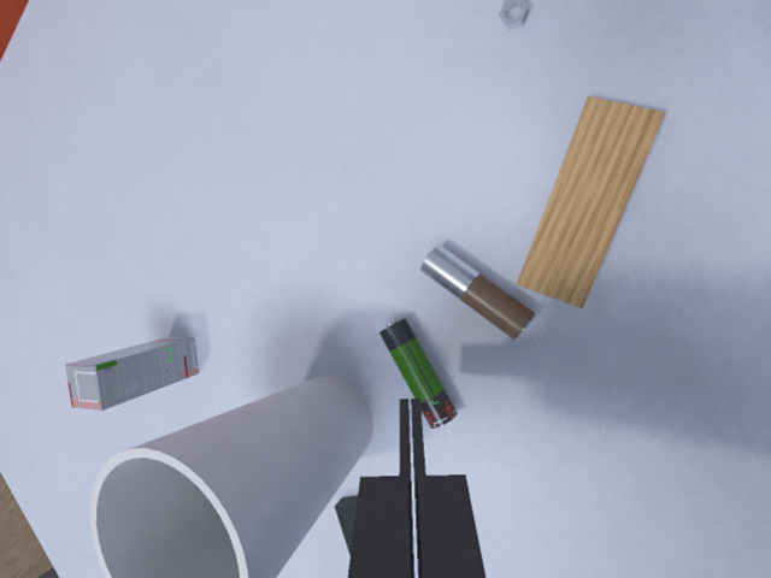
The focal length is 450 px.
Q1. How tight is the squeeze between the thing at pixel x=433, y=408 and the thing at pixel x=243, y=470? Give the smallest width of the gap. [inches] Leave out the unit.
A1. 1.1

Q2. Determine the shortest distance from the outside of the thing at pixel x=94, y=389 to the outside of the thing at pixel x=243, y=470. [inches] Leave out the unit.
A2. 2.5

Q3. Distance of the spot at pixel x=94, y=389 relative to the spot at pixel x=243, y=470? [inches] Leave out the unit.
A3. 4.7

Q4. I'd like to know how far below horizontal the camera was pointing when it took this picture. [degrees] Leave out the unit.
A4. 66

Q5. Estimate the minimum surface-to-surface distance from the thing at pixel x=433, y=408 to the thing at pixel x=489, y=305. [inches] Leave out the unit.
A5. 0.9

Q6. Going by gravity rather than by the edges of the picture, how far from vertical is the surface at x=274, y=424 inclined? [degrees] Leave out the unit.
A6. 5

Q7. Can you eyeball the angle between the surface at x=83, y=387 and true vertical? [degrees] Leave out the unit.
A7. 90

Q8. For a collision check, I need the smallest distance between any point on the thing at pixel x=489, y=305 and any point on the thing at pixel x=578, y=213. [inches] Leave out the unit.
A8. 0.2

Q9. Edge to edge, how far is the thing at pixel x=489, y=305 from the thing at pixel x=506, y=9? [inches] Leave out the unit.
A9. 3.5

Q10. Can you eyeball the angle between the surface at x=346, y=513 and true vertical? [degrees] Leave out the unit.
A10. 90

